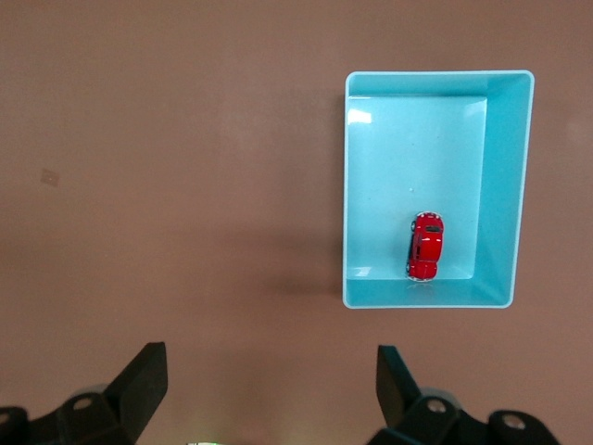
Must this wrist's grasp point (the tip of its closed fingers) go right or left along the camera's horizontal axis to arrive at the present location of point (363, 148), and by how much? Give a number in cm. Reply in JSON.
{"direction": "right", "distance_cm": 11.3}

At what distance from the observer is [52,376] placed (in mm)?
642

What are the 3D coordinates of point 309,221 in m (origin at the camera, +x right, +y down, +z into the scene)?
(0.018, -0.005, 0.587)

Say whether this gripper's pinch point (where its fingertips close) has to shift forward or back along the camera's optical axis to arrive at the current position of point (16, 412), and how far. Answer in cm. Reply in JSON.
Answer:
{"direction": "back", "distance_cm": 3.5}

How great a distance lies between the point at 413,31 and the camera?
1.764 feet

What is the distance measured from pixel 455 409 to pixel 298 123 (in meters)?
0.51

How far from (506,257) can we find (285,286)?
0.34m

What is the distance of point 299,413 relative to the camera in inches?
25.32

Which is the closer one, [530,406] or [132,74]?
[132,74]

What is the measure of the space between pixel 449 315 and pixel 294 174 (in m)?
0.35

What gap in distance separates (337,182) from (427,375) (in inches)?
14.76

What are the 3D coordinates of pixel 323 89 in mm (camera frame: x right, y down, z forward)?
(39, -208, 554)

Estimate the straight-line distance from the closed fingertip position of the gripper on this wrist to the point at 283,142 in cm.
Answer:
44.6

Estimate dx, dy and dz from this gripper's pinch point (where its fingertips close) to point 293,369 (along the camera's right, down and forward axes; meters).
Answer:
(0.001, 0.196, 0.465)

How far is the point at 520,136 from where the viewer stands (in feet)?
1.57

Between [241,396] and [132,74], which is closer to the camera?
[132,74]

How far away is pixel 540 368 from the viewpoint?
0.62m

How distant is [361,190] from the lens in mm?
579

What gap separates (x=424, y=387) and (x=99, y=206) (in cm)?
63.9

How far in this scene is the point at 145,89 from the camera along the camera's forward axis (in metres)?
0.56

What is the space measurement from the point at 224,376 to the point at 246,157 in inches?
15.21

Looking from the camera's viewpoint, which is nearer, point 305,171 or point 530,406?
point 305,171

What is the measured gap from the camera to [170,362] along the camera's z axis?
0.63 metres

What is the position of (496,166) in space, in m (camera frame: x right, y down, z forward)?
(0.296, -0.086, 0.534)

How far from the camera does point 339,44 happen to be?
543 millimetres
